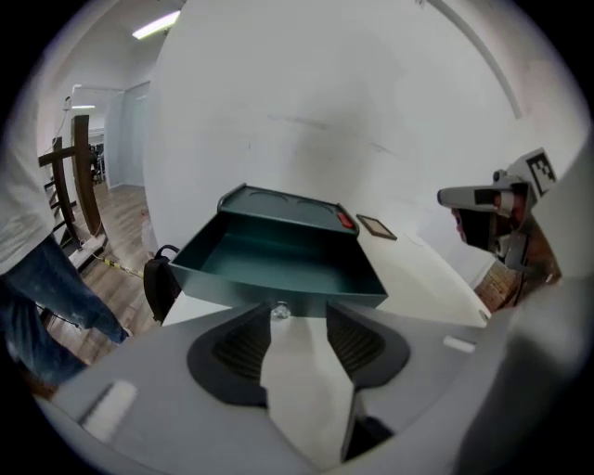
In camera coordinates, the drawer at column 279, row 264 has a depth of 22.0 centimetres.
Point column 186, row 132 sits 34.9 centimetres from the camera.
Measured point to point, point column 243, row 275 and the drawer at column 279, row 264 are 5.9 centimetres apart.
